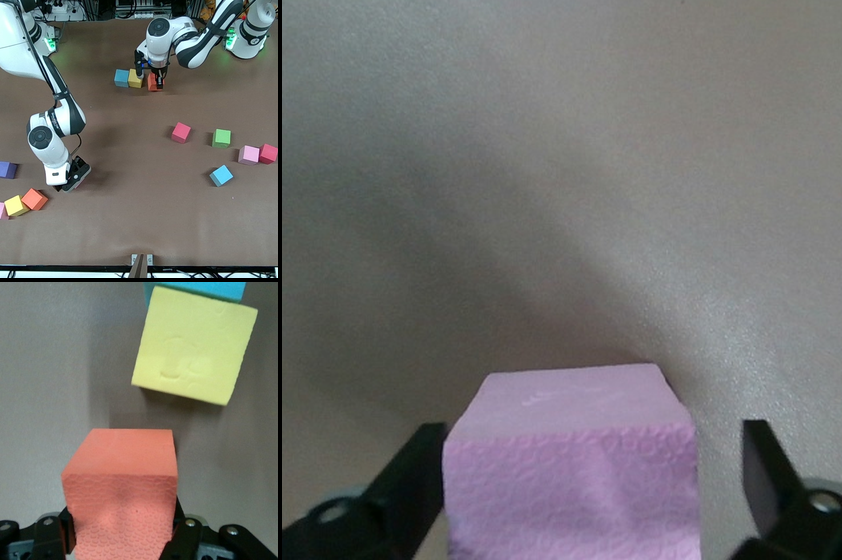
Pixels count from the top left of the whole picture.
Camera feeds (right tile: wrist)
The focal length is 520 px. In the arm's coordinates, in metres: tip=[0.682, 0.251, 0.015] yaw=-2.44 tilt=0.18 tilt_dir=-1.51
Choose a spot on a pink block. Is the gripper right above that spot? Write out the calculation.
Pink block: at (576, 467)
Spot straight below the gripper: (597, 430)
Error right in the image ≈ -0.007 m
Error up in the image ≈ 0.009 m, after correcting for the viewing angle (in raw pixels, the point is below the landing spot)
Image right, in the arm's axes = (cos(yaw), sin(yaw)) = (cos(-2.44), sin(-2.44)) = (-0.764, -0.645)
Image up, in the arm's axes = (-sin(yaw), cos(yaw)) = (0.645, -0.764)
Move = error right × image right + error up × image up = -0.007 × (-0.764, -0.645) + 0.009 × (0.645, -0.764) = (0.011, -0.002) m
New position = tip + move = (0.682, 0.251) + (0.011, -0.002) = (0.693, 0.249) m
Distance to move = √(0.011² + (-0.002)²) = 0.011 m
Lined up (within 0.02 m)? 0.011 < 0.02, so yes
